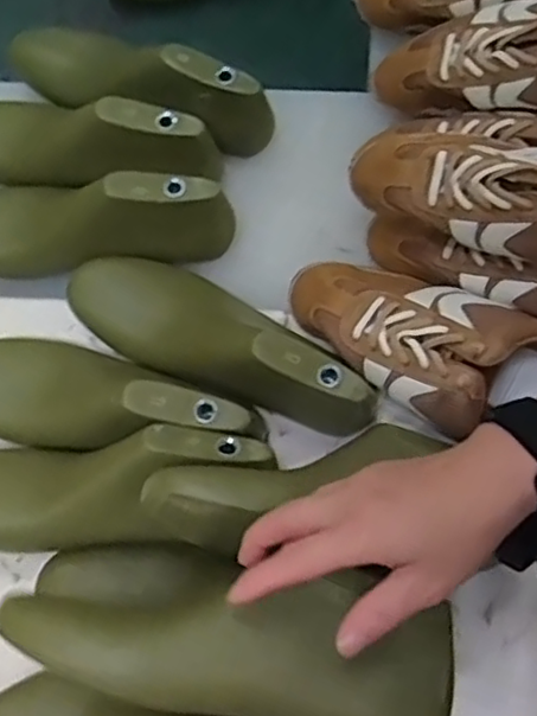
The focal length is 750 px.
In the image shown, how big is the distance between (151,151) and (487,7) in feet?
0.983

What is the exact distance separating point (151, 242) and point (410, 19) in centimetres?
31.2

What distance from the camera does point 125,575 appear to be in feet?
1.724

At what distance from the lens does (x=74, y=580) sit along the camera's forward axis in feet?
1.717

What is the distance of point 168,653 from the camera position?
0.404 m

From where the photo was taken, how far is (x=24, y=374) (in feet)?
1.841

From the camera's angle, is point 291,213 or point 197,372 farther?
point 291,213

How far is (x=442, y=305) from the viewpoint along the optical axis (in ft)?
1.818

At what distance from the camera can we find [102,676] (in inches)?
15.63

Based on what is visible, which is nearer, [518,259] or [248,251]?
[518,259]

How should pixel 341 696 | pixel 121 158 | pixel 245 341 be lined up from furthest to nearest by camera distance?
pixel 121 158 → pixel 245 341 → pixel 341 696

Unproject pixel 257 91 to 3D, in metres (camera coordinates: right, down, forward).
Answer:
(-0.009, -0.215, 0.593)

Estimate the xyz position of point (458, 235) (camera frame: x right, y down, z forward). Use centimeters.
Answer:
(13.9, -9.1, 54.9)

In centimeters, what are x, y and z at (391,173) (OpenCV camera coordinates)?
(9.2, -13.8, 55.5)

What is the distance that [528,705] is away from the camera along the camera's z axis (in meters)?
0.506

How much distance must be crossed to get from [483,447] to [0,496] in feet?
1.050

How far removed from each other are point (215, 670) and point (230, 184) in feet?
1.321

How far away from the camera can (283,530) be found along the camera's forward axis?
407 mm

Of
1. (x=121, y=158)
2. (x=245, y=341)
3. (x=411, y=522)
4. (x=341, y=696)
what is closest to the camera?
(x=411, y=522)

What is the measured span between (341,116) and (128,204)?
23.6 cm

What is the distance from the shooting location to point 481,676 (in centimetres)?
51.7

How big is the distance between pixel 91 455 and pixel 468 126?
38.9 centimetres

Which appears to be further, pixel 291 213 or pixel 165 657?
pixel 291 213
